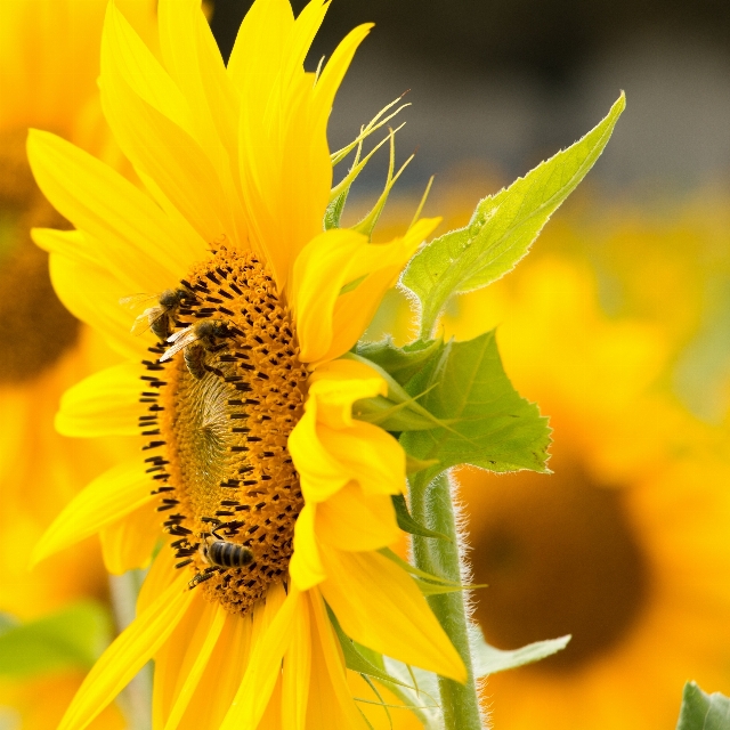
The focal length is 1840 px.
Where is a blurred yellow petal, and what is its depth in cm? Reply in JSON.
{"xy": [387, 611], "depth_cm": 34.1}
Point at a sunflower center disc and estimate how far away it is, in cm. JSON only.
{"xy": [227, 430], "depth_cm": 39.1}
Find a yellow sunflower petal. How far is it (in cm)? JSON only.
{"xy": [167, 160], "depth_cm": 39.1}
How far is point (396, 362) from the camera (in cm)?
35.5
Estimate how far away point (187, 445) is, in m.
0.406
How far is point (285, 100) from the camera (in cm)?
36.3
